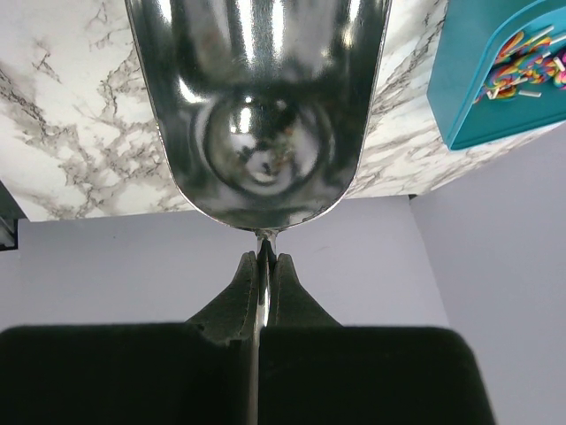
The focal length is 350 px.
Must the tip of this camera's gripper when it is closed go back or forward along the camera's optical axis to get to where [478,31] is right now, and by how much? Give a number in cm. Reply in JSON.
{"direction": "forward", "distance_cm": 5.0}

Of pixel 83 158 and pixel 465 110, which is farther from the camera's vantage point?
pixel 83 158

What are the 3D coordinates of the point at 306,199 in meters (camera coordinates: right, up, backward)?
(0.007, 0.005, -0.123)

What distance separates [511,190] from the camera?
0.601 m

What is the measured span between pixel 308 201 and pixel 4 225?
1.601ft

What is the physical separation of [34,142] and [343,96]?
0.279 m

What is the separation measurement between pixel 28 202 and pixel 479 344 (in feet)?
2.531

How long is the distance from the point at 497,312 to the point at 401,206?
11.21 inches

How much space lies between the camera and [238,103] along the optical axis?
0.108 meters

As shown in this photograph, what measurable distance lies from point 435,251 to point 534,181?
24.4 centimetres

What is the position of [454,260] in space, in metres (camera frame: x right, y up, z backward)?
(0.349, -0.096, -0.714)

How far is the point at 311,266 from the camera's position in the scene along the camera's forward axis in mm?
646

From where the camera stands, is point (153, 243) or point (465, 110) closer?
point (465, 110)

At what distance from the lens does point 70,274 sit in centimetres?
48.7

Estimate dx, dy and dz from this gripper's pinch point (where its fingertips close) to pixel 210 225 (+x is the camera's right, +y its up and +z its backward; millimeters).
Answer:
(-121, 1, -444)

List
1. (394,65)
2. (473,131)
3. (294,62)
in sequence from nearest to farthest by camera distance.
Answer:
(294,62)
(394,65)
(473,131)

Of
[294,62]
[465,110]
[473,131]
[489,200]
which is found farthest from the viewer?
[489,200]

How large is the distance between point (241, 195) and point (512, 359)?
704 mm

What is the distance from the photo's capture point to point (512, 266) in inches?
23.93

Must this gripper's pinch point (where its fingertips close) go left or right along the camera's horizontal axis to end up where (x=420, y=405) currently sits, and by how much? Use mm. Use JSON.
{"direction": "right", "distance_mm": 18}

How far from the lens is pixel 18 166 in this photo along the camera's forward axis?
30.5 cm

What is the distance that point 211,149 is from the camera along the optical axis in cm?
11.4

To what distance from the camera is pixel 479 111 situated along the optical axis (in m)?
0.340

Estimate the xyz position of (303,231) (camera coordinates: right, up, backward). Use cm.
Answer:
(3.5, -3.3, -66.3)

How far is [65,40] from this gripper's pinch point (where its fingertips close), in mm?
172

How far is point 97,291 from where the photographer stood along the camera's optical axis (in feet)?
1.618

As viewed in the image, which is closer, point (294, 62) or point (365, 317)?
point (294, 62)
